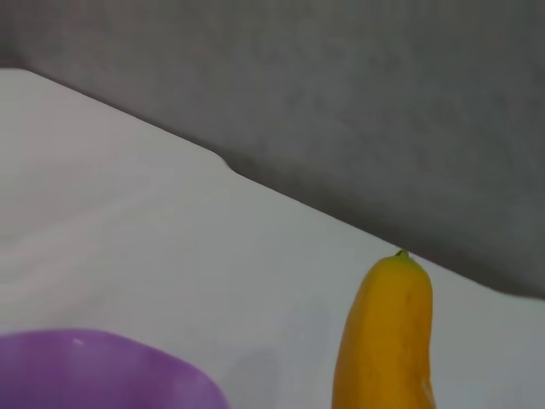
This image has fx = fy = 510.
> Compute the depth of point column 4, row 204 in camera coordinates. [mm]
477mm.
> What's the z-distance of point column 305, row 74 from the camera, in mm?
566mm.
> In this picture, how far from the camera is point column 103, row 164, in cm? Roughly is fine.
57cm.
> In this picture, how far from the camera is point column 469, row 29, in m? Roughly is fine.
0.49m.
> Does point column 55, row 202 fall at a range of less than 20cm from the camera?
No.
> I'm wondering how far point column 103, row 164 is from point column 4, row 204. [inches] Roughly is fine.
5in.
